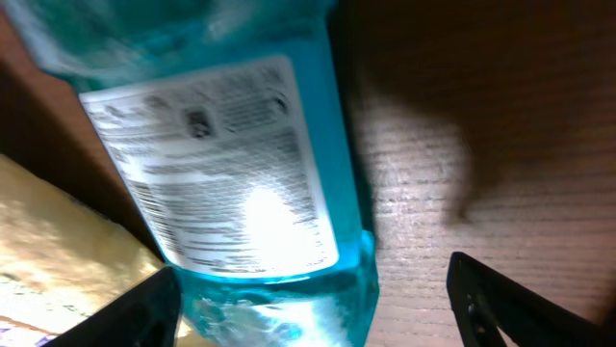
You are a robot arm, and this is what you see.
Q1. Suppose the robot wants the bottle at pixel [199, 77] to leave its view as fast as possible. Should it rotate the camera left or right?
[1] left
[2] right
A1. [2]

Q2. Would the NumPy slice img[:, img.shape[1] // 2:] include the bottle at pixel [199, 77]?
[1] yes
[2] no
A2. [2]

